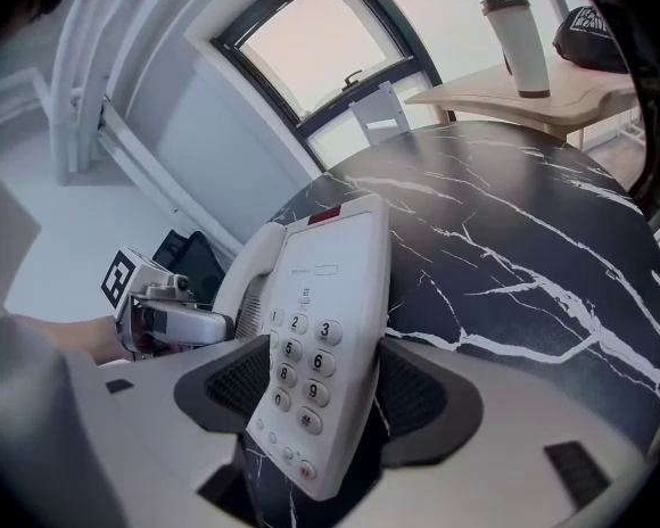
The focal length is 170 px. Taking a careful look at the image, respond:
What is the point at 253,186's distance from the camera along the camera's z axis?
3.021 ft

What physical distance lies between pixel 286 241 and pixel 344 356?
125 mm

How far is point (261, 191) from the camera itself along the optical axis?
3.105 ft

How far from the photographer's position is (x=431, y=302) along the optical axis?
0.400ft

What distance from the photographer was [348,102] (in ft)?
2.64

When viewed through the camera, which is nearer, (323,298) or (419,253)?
(323,298)

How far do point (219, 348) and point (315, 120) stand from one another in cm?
125.3

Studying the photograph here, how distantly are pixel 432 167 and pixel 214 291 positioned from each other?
1070mm

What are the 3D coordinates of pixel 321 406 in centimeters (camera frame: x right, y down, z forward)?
(-0.4, 7.8, 7.9)

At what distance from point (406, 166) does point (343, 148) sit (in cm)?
98.9

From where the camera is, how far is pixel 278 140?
75.3 centimetres

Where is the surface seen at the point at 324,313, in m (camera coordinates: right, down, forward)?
(-0.003, 0.031, 0.105)

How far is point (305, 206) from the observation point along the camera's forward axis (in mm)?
434

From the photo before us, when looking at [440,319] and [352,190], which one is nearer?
[440,319]

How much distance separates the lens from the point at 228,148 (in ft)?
2.51

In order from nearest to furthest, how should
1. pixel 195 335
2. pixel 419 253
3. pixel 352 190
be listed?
pixel 195 335 < pixel 419 253 < pixel 352 190

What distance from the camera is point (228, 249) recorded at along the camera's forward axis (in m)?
1.07
